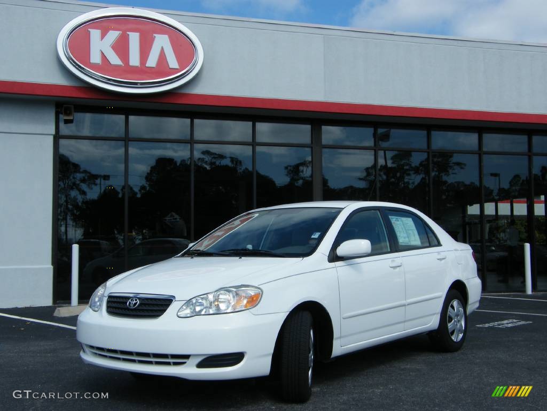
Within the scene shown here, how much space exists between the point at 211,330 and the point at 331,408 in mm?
1059

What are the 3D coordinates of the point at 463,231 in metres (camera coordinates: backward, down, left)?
(-13.42, 0.59, -4.31)

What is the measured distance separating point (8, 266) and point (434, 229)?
790 centimetres

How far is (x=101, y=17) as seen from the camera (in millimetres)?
10867

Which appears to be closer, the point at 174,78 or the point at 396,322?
the point at 396,322

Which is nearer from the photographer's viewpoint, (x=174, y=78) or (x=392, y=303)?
(x=392, y=303)

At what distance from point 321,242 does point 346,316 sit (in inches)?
24.7

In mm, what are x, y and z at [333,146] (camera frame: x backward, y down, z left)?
(-12781, -1276, -1299)

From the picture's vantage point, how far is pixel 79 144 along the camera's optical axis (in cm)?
1147

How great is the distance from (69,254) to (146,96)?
332 centimetres

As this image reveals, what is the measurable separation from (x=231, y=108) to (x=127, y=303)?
8.00 meters

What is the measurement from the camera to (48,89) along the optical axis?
34.9ft

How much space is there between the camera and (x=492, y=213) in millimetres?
13664

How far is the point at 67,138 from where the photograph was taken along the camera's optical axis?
11383mm

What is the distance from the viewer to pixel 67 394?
4.65 m

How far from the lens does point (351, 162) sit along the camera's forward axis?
42.4 ft

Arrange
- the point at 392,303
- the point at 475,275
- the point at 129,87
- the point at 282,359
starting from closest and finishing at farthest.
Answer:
the point at 282,359 < the point at 392,303 < the point at 475,275 < the point at 129,87

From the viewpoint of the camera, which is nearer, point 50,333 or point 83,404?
point 83,404

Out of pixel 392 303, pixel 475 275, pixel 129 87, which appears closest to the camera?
pixel 392 303

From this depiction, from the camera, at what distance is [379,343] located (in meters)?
5.18

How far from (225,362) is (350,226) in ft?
6.31

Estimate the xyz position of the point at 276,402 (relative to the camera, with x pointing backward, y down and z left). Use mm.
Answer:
(-4277, 1424, -25)

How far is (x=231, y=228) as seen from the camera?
228 inches
